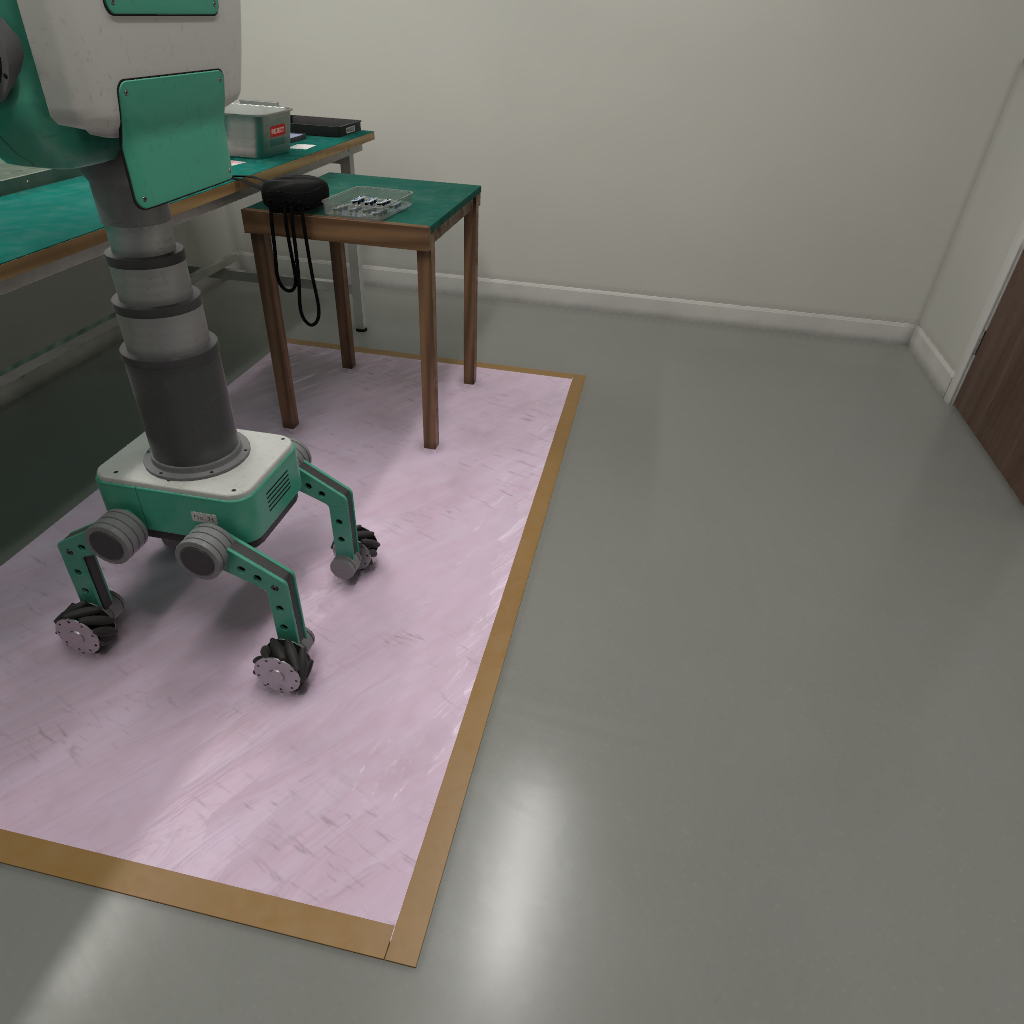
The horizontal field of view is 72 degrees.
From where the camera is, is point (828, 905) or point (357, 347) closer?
point (828, 905)

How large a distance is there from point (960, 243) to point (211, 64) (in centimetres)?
285.4

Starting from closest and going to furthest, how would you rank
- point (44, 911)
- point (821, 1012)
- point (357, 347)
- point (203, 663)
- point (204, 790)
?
point (821, 1012), point (44, 911), point (204, 790), point (203, 663), point (357, 347)

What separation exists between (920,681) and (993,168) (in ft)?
7.126

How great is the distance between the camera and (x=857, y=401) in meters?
2.639

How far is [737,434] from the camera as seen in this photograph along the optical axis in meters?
2.388

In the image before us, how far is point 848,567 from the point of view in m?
1.824

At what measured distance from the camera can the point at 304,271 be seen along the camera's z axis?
350.2cm

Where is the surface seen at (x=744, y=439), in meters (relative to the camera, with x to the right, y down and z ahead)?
(0.786, -0.245, 2.361)

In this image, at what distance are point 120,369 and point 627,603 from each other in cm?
210.0

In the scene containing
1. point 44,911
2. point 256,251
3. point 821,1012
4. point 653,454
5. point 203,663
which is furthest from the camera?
point 653,454

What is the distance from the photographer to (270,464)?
1.366 m

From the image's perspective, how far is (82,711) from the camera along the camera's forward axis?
1356mm

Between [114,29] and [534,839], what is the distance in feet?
4.305

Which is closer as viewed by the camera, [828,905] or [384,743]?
[828,905]

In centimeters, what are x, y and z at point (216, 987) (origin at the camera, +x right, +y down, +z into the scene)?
(-42.0, 67.5, 99.2)

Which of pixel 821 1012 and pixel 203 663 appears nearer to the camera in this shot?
pixel 821 1012

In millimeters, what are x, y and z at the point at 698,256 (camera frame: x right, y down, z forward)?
(827, -1134, 3099)

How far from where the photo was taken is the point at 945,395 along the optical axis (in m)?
2.676

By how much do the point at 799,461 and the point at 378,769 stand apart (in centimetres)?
165.4

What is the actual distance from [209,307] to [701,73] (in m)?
2.284

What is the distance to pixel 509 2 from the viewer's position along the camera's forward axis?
8.904ft

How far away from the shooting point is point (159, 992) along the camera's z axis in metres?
0.984
